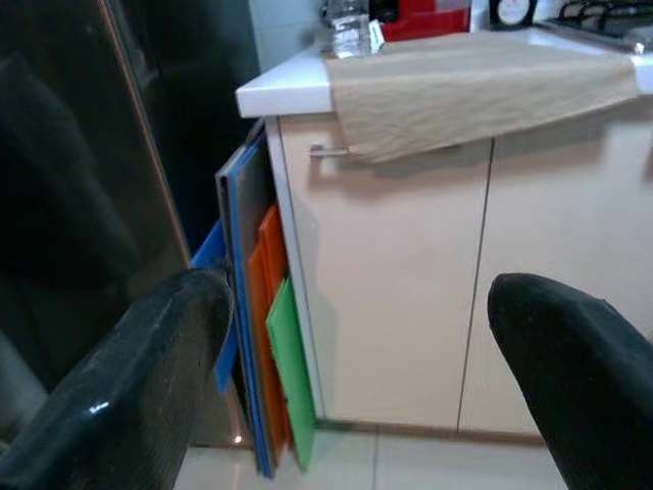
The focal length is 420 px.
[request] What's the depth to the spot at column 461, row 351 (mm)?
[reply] 738 mm
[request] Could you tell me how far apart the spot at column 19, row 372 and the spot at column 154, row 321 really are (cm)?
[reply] 97.7 cm
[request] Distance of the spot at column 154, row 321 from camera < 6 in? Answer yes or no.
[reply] Yes
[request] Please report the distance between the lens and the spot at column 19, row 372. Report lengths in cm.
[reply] 81.6 cm
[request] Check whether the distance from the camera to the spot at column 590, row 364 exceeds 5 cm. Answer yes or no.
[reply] Yes
